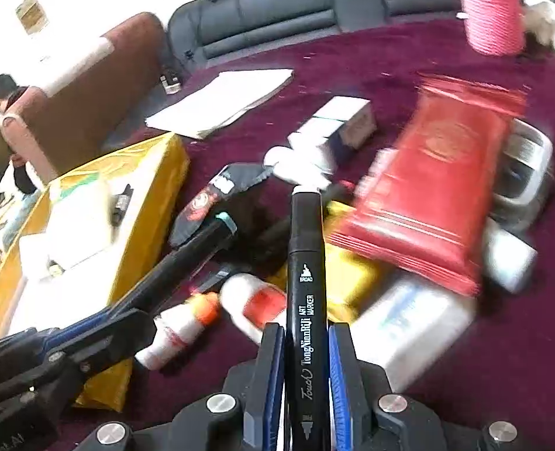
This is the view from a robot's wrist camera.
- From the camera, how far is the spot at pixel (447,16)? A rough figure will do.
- About 1024mm
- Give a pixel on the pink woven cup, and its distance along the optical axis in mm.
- (492,6), 306mm
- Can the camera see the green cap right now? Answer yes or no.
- No
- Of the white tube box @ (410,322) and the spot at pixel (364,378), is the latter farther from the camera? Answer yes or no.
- No
